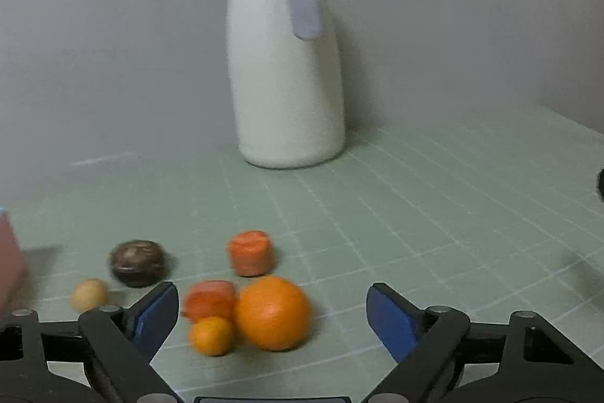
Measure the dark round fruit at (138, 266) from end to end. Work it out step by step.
Real size ≈ 3.4 cm
Edge pixels: (132, 240), (143, 287)
Size in pixels = √((143 - 132)² + (287 - 240)²) = 48 px
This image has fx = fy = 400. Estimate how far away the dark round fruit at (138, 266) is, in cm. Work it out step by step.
Distance from the camera = focal length × real size / size in pixels = 400 × 3.4 / 48 = 28.3 cm
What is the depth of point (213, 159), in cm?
50.7
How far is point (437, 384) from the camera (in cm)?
6.7
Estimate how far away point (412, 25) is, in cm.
52.8
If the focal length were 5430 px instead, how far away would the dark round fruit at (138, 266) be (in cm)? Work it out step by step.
Distance from the camera = focal length × real size / size in pixels = 5430 × 3.4 / 48 = 384.6 cm
